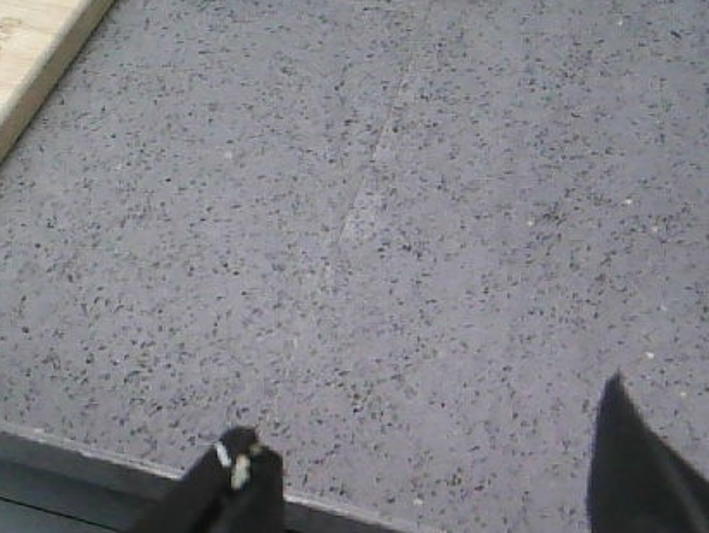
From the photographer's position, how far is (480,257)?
0.35 m

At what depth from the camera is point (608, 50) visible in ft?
1.35

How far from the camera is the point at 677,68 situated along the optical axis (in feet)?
1.32

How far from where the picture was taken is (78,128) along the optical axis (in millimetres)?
398

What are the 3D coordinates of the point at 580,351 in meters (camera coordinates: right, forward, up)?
(0.087, 0.322, -0.032)

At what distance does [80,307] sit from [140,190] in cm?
6.0

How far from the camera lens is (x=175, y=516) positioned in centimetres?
9.0

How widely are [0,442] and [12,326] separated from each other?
0.04 m

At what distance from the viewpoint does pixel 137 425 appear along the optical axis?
317mm

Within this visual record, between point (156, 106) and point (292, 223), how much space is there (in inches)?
3.78

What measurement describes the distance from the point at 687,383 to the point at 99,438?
0.709 ft

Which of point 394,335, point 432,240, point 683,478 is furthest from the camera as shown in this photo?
point 432,240

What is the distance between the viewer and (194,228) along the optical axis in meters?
0.36

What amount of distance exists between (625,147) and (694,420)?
0.13 m

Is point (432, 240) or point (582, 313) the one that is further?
point (432, 240)

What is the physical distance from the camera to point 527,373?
1.042 ft

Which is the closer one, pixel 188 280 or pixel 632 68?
pixel 188 280

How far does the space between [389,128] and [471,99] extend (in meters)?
0.04

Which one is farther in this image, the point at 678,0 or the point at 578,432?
the point at 678,0

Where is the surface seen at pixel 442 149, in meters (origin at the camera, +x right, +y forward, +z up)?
(0.040, 0.381, 0.053)

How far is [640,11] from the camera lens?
424mm

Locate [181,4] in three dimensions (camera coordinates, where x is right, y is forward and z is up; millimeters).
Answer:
(-88, 441, 134)

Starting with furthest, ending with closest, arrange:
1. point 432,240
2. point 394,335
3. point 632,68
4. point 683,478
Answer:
point 632,68 > point 432,240 > point 394,335 > point 683,478
